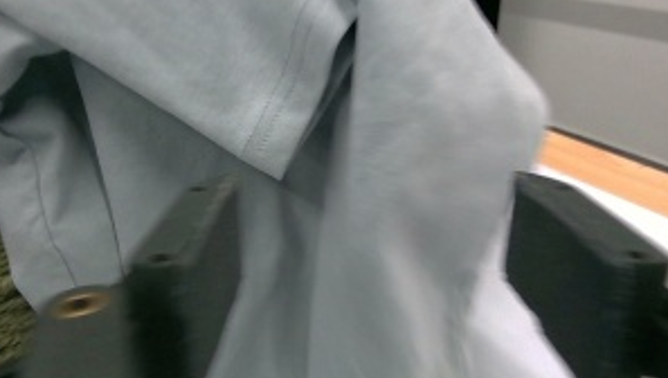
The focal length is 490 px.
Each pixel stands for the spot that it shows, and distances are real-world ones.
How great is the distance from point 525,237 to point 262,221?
150mm

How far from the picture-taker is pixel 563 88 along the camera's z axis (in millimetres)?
1498

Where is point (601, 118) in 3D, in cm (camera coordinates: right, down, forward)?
(79.1, -21.0, 143.3)

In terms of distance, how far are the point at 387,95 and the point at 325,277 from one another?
81 millimetres

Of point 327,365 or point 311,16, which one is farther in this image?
point 327,365

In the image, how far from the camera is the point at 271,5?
6.82 inches

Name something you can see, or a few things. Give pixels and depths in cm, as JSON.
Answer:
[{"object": "shirt", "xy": [199, 32], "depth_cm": 18.0}]

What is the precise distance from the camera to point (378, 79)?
0.176m

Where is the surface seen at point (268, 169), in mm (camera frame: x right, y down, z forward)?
(-24, -7, 183)

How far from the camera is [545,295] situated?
0.295 ft

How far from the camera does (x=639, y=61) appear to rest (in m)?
1.297

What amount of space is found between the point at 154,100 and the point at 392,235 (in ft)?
0.343

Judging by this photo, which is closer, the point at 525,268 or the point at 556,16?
the point at 525,268

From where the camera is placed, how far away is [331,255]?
20.3 cm

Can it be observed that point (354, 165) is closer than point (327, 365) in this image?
Yes

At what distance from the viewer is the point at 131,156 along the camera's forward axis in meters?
0.206

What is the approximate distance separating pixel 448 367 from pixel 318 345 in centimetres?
5.7

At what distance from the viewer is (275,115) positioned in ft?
0.590
